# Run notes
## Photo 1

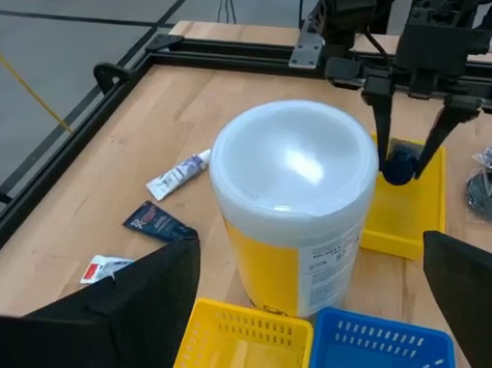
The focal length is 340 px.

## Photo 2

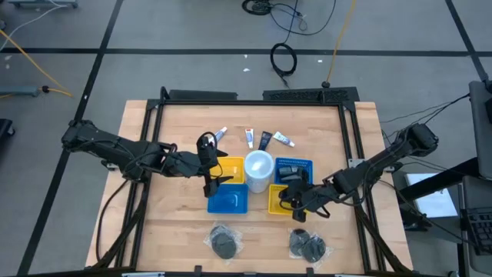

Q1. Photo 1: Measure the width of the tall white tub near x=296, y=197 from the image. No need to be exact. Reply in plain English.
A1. Roughly 9 centimetres.

